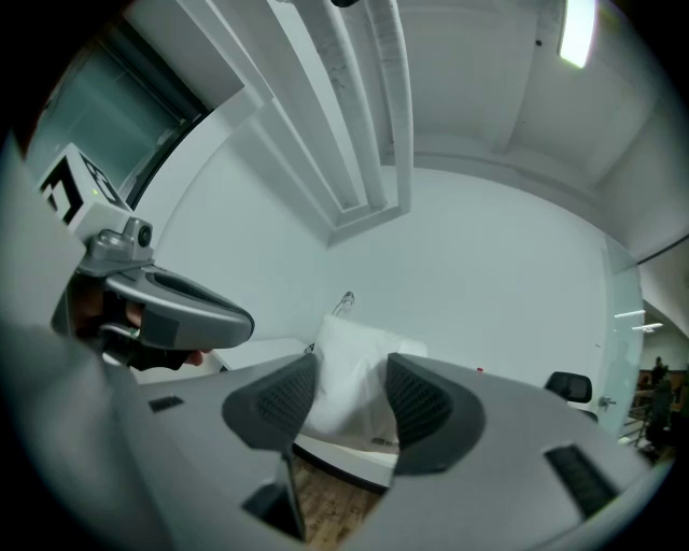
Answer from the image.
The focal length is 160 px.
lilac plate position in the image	Not in this picture
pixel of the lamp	(346, 301)
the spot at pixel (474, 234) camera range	901 millimeters
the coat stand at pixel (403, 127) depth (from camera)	Can't see any coat stand
